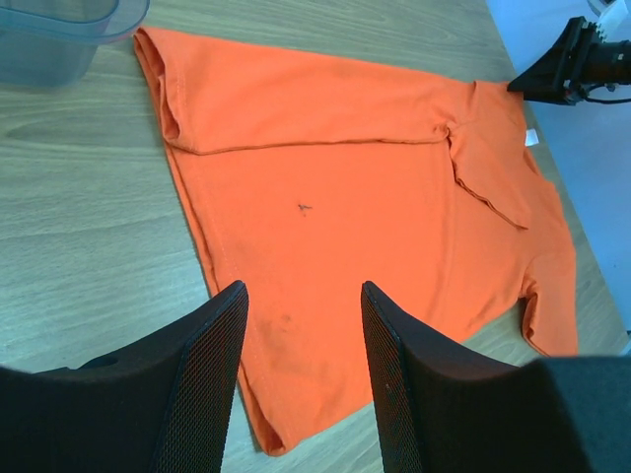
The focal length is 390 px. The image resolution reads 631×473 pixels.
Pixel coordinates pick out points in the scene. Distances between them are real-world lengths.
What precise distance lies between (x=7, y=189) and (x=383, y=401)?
0.794 feet

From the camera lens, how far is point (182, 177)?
282 mm

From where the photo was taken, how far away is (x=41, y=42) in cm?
18.7

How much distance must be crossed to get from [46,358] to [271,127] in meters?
0.236

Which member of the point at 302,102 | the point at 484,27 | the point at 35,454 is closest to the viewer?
the point at 35,454

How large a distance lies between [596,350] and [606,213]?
25.2 cm

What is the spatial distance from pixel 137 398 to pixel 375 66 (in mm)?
470

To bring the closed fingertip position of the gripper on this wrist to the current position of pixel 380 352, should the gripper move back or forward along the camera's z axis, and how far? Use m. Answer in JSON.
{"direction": "back", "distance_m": 0.046}

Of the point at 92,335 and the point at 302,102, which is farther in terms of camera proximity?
the point at 302,102

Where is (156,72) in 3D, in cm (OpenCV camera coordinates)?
(-12.2, -12.7, 28.7)

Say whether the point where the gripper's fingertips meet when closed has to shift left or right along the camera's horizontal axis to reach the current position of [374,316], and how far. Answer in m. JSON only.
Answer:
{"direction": "right", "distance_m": 0.022}

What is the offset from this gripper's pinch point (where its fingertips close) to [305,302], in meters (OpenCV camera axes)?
(-0.005, 0.032, 0.162)

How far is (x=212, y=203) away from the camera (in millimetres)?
290

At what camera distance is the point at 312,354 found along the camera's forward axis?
301 mm

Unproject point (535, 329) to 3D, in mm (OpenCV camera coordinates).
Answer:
(269, 109, 473)

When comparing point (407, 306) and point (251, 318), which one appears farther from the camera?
point (407, 306)

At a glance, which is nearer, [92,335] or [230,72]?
[92,335]

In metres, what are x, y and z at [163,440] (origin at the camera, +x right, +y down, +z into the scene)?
(-0.028, 0.036, 0.070)

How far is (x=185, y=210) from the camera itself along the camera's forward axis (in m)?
0.277

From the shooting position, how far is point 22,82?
0.229m

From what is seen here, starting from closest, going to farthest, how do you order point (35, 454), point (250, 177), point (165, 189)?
point (35, 454), point (165, 189), point (250, 177)

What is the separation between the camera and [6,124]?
0.230m

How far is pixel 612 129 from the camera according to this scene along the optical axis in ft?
2.164

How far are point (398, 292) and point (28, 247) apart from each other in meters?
0.293

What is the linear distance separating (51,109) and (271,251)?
6.90 inches

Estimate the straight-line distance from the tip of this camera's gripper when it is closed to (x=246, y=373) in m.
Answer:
0.146

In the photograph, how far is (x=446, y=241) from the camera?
0.441m
